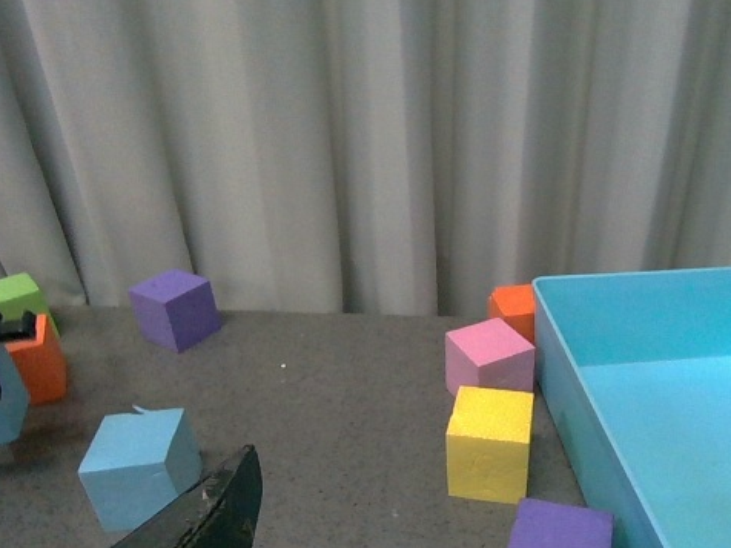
| TCP approach offset of the yellow cube near <487, 439> | 247 millimeters |
| jaw tip to the pink cube near <487, 355> distance | 411 millimeters |
